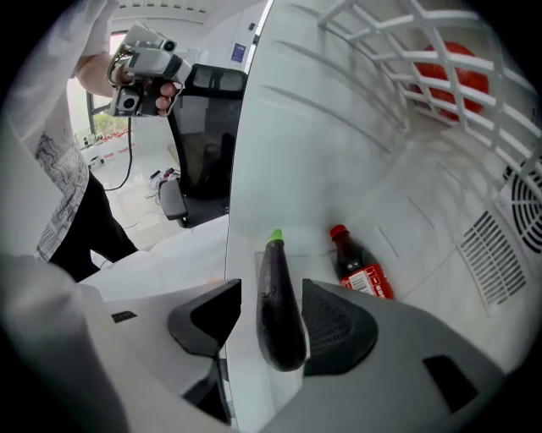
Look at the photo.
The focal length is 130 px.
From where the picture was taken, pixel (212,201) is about 69 cm away.
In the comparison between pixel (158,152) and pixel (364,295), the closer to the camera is pixel (364,295).
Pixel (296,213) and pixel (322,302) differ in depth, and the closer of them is pixel (322,302).
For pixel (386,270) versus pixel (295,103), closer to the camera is pixel (295,103).
